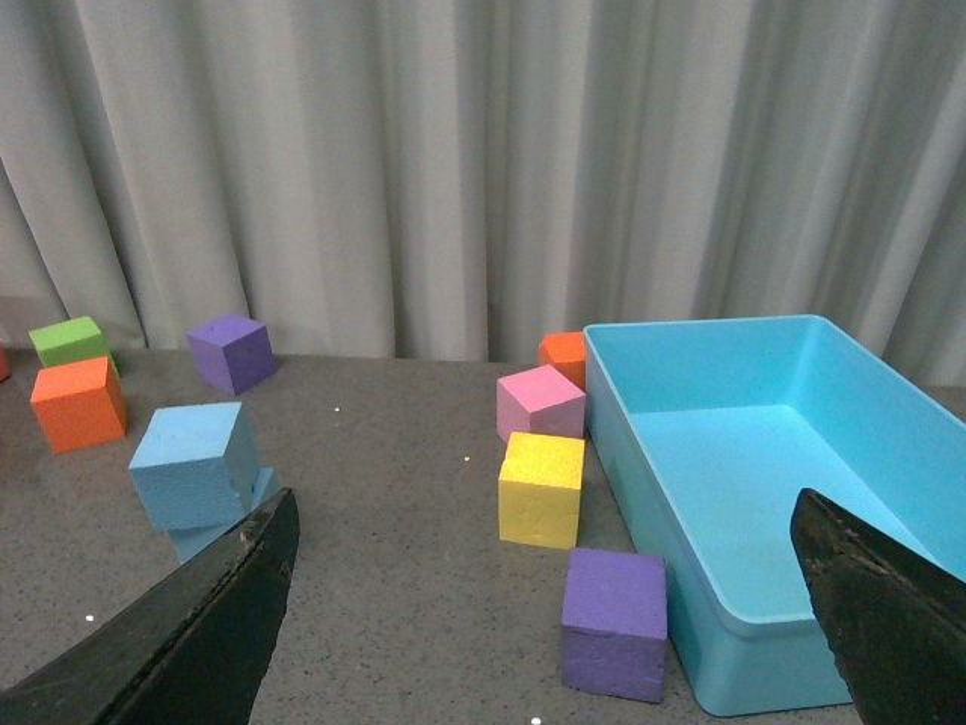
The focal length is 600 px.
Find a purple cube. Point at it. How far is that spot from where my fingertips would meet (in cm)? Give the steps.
Where the fingertips would meet: at (530, 505), depth ~ 10.0 cm
Purple cube: at (615, 620), depth ~ 33.7 cm
Forward = object depth - fingertip depth = 33.7 - 10.0 = 23.7 cm
Right of the fingertips ~ 6.6 cm
Down from the fingertips ~ 11.8 cm
Straight-line distance = sqrt(forward**2 + right**2 + down**2) = sqrt(23.7**2 + 6.6**2 + 11.8**2) = 27.3 cm
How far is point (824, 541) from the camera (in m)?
0.091
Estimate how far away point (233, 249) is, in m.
0.678
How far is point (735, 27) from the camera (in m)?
0.530
